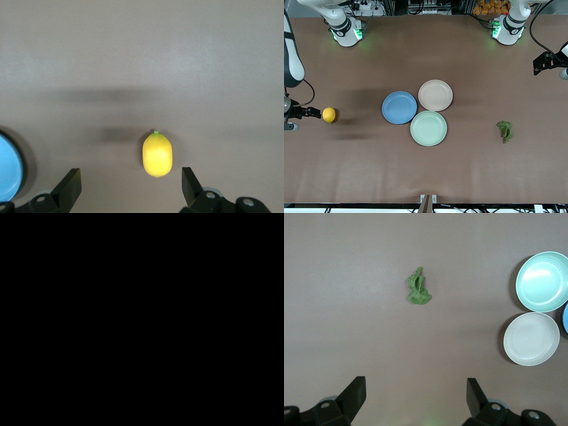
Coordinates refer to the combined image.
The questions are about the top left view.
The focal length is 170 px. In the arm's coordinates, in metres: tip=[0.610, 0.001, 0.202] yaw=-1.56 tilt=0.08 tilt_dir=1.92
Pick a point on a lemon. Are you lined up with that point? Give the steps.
Lemon: at (157, 154)
Spot straight below the gripper: (144, 121)
Offset right in the picture: about 0.027 m
Offset up in the picture: about -0.051 m
Picture right, in the arm's axes = (cos(yaw), sin(yaw)) = (cos(-1.56), sin(-1.56)) = (0.011, -1.000)
Picture up, in the arm's axes = (-sin(yaw), cos(yaw)) = (1.000, 0.011)
Move = offset right * picture right + offset up * picture up = 0.027 * (0.011, -1.000) + (-0.051) * (1.000, 0.011) = (-0.051, -0.028) m
Goal = tip + move = (0.610, 0.001) + (-0.051, -0.028) = (0.559, -0.027) m
Distance to move = sqrt((-0.051)^2 + (-0.028)^2) = 0.058 m
Lined up (within 0.02 m)? 0.058 >= 0.02, so no
